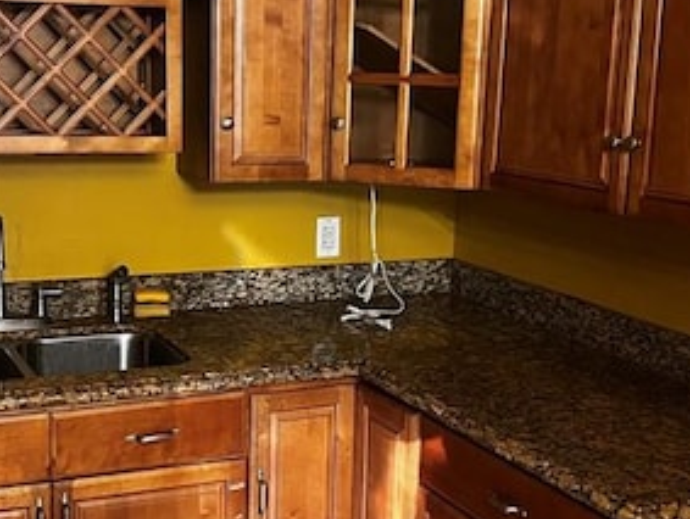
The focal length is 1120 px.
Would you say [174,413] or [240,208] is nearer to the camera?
[174,413]

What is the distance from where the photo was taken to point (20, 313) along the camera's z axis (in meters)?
2.90

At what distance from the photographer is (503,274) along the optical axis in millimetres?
3229

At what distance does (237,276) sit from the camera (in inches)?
125

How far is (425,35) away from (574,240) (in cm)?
65

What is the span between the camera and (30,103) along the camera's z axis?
104 inches

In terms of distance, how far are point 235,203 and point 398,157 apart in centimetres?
54

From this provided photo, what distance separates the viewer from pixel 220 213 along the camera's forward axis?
124 inches

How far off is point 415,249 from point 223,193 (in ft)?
2.11

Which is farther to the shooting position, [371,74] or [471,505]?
[371,74]

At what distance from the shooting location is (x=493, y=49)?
2.72 m

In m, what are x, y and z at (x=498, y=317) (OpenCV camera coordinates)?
(0.43, 0.17, 3.19)

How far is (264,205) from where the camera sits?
3196 mm

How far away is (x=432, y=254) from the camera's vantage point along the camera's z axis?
135 inches

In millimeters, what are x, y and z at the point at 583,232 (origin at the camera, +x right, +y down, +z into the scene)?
(611, -69, 2901)

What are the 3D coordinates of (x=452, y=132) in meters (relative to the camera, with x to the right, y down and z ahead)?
(0.28, -0.33, 2.91)

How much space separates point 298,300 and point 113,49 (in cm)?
93

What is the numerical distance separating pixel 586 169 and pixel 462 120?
42 cm

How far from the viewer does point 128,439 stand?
8.08 ft

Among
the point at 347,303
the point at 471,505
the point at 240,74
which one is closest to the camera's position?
the point at 471,505

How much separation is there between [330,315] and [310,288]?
0.61 feet

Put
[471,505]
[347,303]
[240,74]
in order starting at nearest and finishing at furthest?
[471,505] → [240,74] → [347,303]

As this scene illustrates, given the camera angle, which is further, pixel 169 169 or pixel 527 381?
pixel 169 169
